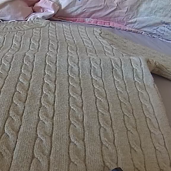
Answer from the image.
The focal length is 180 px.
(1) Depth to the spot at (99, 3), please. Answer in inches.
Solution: Approx. 16.7 inches.
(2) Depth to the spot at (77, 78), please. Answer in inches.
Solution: Approx. 8.2 inches.
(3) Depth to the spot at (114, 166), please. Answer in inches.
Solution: Approx. 4.9 inches.
